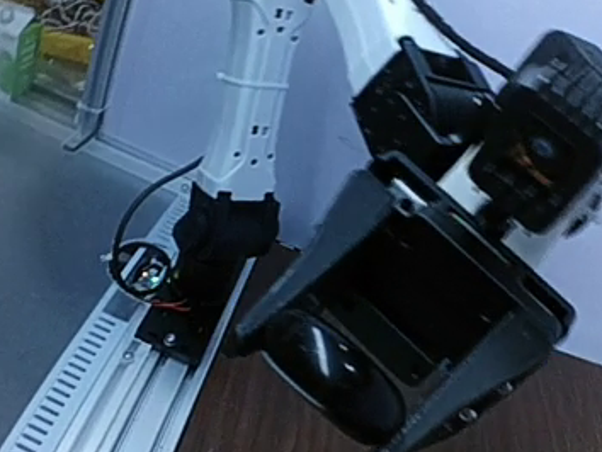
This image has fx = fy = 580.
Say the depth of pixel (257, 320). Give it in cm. 17.3 centimeters
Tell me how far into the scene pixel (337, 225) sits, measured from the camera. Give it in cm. 19.3 centimeters
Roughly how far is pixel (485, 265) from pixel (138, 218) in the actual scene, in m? 0.567 meters
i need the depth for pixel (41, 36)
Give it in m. 0.826 meters
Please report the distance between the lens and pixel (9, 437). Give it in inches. 16.2 inches
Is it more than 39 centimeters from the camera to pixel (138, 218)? yep
